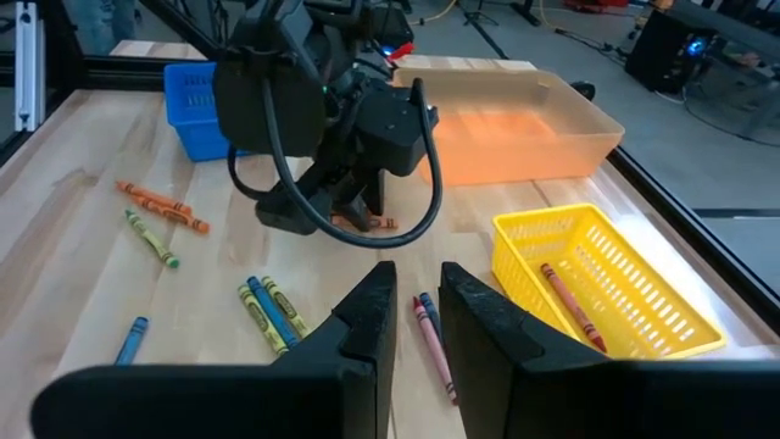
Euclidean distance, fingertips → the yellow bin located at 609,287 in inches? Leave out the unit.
12.2
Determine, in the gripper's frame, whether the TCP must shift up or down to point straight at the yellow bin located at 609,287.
down
